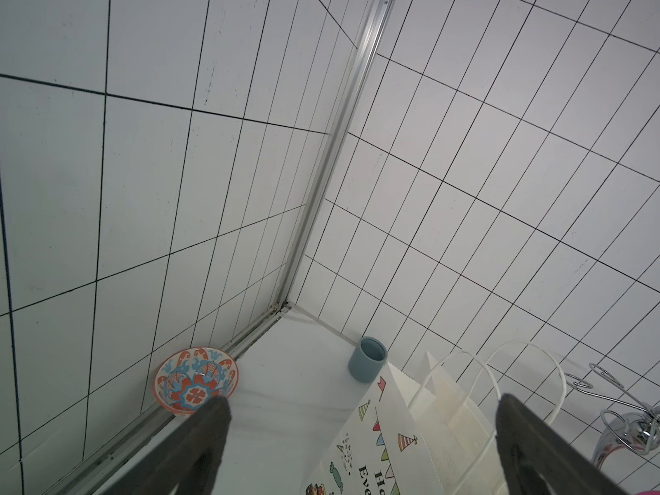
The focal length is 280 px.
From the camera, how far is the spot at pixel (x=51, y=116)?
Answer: 0.197 m
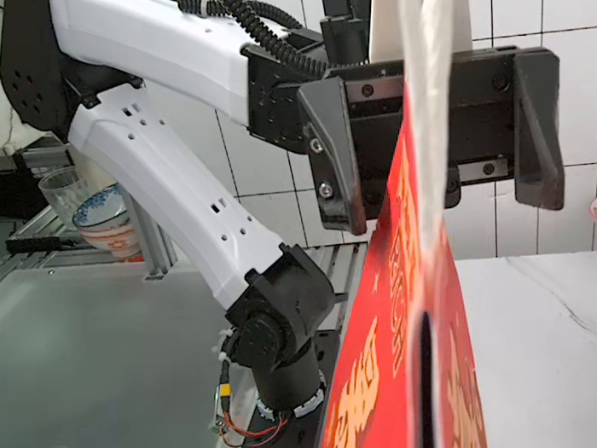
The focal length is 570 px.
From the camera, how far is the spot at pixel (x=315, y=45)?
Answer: 0.399 m
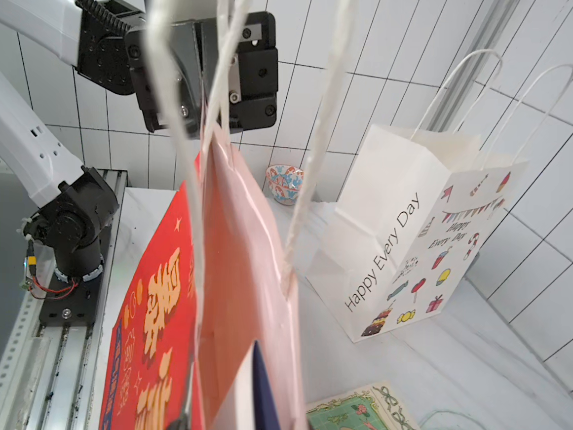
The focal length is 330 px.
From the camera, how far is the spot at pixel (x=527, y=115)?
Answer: 0.708 m
